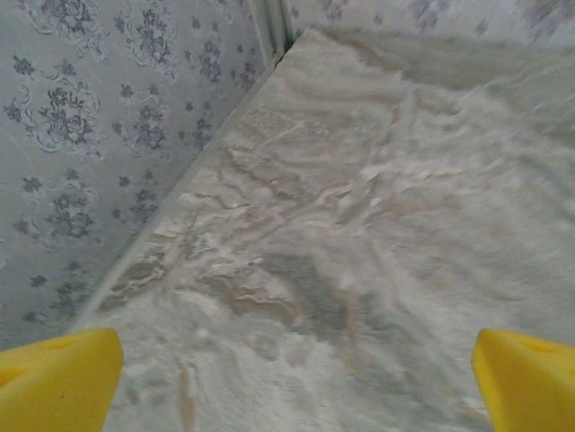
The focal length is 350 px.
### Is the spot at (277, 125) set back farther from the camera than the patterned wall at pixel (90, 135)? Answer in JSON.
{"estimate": true}

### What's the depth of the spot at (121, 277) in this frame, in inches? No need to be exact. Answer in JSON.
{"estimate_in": 12}

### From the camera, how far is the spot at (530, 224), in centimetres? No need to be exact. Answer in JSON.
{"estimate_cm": 26}

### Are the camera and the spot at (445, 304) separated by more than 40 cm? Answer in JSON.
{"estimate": false}

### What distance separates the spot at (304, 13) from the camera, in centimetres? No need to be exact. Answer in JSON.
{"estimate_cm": 47}

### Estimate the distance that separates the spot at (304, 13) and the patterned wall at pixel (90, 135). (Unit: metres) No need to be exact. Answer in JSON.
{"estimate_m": 0.32}

